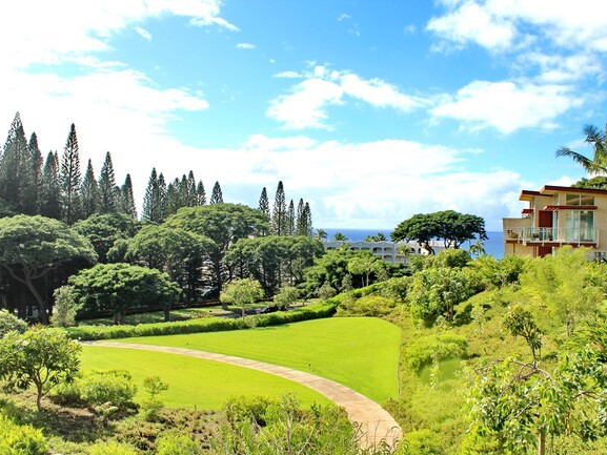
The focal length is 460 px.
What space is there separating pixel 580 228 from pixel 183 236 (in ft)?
96.9

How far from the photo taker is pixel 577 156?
2110 centimetres

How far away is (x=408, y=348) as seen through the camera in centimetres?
1617

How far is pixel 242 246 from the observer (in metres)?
44.4

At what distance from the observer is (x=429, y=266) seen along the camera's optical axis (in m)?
34.8

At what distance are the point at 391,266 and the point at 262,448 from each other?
39.4 meters

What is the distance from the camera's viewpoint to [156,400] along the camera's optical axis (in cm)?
1124

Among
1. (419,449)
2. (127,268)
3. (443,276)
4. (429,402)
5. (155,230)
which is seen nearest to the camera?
(419,449)

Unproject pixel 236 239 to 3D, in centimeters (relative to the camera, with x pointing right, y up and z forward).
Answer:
(-730, -127, 5055)

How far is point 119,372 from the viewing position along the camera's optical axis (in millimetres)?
12911

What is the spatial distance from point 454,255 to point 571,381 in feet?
91.5

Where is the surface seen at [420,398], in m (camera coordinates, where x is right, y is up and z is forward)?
(2.97, -4.37, 11.72)

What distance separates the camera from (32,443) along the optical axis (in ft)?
25.3

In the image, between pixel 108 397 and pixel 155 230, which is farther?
pixel 155 230

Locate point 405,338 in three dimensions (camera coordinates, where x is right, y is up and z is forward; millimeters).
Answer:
(4701, -5138, 21226)

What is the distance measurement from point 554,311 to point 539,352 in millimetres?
1189

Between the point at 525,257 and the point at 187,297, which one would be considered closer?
the point at 525,257

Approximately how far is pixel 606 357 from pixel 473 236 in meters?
51.8

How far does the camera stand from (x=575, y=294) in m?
11.3

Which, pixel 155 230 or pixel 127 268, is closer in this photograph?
pixel 127 268

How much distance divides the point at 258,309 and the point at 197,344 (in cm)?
1605

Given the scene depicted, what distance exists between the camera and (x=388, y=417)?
12023 millimetres

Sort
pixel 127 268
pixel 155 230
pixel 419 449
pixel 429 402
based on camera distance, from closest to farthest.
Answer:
pixel 419 449
pixel 429 402
pixel 127 268
pixel 155 230
